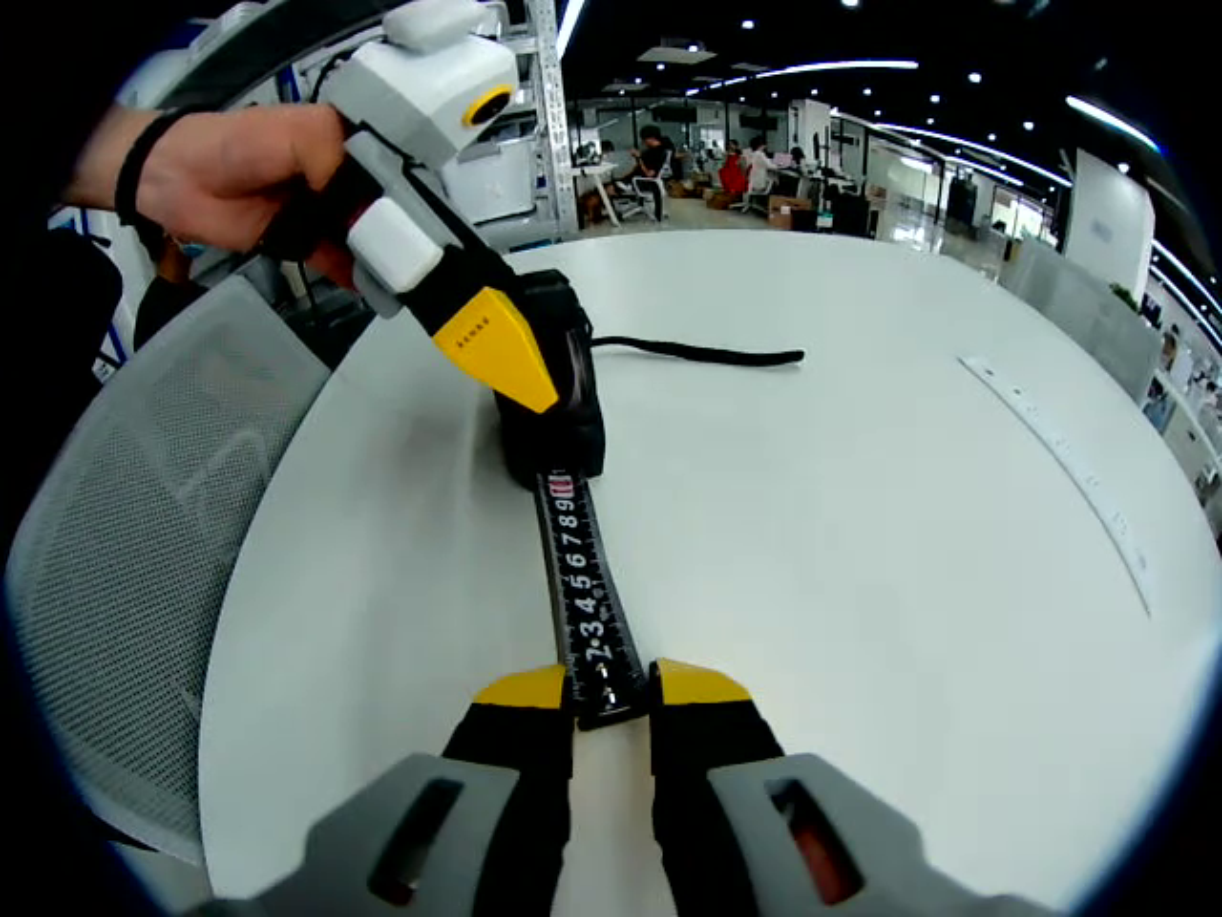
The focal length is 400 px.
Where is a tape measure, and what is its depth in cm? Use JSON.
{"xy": [608, 679], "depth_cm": 11.1}
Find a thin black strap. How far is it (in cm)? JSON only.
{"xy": [701, 354], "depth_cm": 26.1}
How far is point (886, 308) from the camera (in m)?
0.338
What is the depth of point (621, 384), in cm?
24.9
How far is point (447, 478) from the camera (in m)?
0.202
